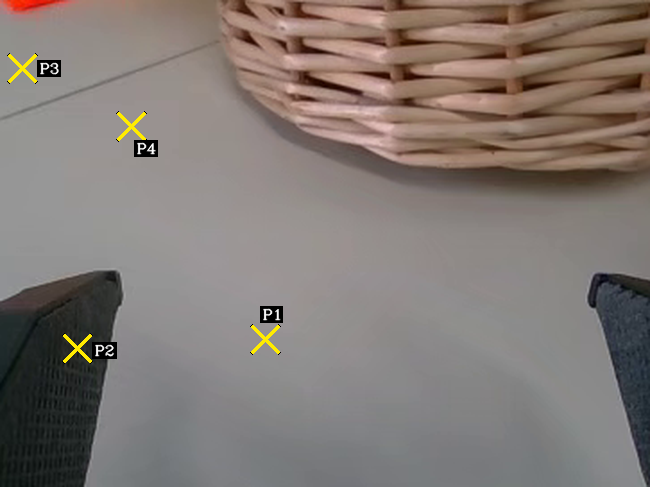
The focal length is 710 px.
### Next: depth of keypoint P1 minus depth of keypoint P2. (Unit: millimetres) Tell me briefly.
Estimated 90 millimeters.

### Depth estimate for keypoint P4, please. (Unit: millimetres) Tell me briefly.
Roughly 253 millimeters from the viewpoint.

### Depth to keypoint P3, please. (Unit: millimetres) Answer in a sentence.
Its depth is about 287 millimeters.

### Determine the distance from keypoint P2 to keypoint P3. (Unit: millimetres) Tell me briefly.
Roughly 239 millimeters in a straight line.

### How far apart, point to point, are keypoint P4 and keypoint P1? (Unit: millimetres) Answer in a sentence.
My estimate is 116 millimeters.

